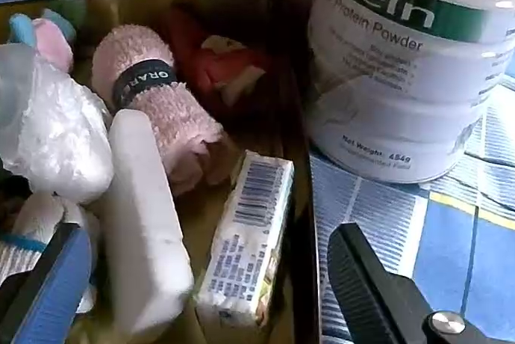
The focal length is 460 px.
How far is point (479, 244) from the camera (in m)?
0.218
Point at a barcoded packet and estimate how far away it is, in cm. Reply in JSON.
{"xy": [245, 258], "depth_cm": 16.0}
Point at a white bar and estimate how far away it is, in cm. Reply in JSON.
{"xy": [148, 228], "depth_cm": 17.0}
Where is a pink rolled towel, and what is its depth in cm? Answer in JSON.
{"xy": [155, 101], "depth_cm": 23.7}
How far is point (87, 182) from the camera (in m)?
0.179
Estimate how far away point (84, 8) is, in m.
0.323
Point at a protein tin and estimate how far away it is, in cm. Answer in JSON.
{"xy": [431, 26], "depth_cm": 18.2}
